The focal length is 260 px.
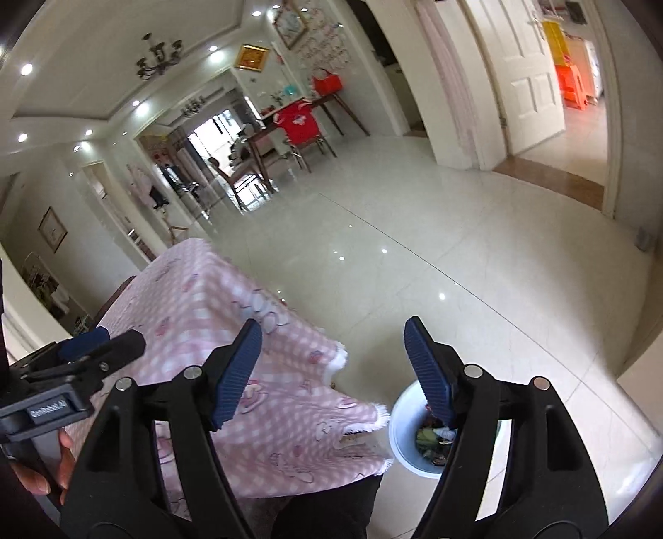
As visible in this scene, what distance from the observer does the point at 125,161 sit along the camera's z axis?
120.25 inches

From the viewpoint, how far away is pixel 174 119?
391.7cm

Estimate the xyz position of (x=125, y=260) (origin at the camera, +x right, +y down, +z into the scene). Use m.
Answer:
(-2.573, 0.064, 2.424)

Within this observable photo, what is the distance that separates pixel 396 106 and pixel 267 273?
2.095 m

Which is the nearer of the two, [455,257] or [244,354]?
[244,354]

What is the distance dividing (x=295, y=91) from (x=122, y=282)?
3.982m

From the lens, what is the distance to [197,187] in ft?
14.904

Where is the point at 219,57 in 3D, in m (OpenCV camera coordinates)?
(-1.888, -3.307, 3.022)

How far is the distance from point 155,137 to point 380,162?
180.73 inches

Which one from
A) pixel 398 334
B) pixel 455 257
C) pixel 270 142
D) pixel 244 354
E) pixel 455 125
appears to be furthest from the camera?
pixel 270 142

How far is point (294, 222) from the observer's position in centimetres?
201.7

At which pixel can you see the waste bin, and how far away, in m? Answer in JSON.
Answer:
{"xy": [404, 431], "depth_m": 0.506}

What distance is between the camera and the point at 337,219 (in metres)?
1.728

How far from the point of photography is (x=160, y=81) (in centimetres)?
270.1

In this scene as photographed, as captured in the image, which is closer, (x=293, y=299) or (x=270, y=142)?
(x=293, y=299)

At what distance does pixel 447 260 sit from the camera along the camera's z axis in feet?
3.379

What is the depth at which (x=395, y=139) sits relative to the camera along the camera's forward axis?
244.3 cm

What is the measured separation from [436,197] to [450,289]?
692 mm
